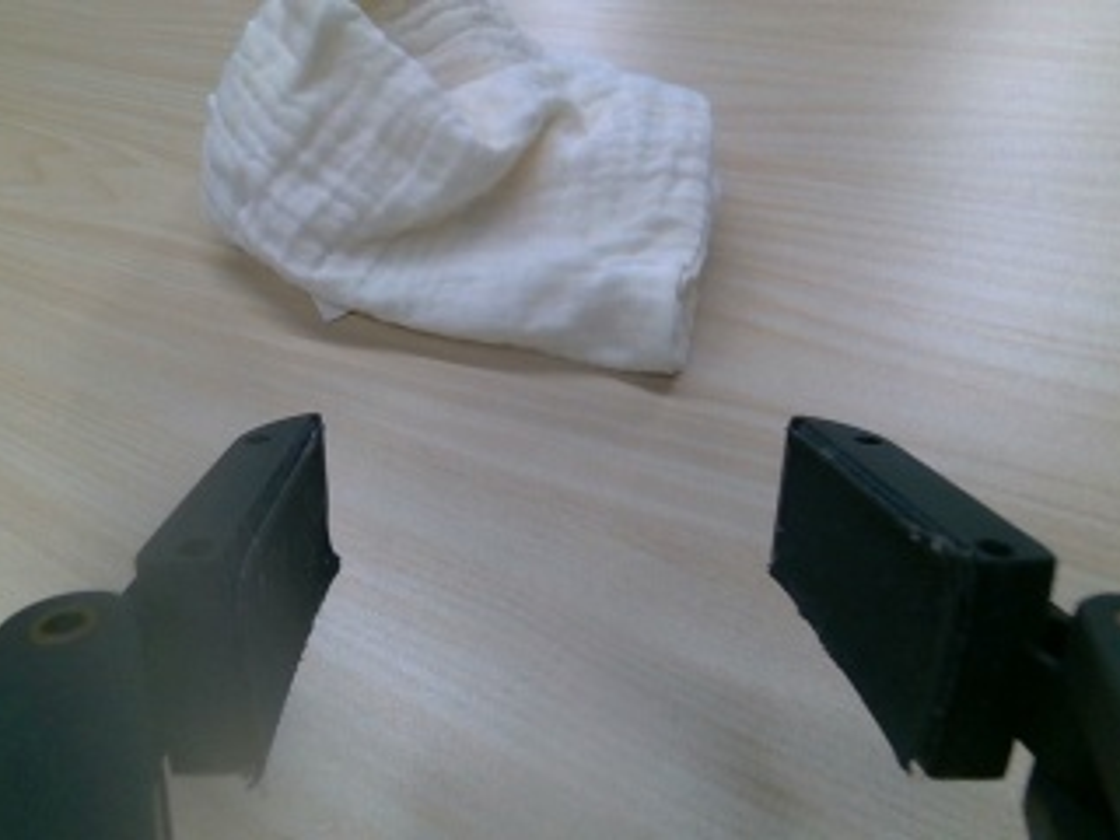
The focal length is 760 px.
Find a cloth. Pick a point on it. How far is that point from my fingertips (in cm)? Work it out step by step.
Where the fingertips would meet: at (545, 463), depth: about 11.2 cm
Cloth: at (463, 187), depth: about 19.8 cm
Ahead = object depth - fingertip depth = 19.8 - 11.2 = 8.6 cm
Right of the fingertips: about -1.4 cm
Down from the fingertips: about -6.7 cm
Total distance = sqrt(ahead^2 + right^2 + down^2) = sqrt(8.6^2 + (-1.4)^2 + (-6.7)^2) = 11.0 cm
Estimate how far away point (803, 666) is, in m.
0.127
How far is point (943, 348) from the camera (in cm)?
17.1
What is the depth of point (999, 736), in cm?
7.0
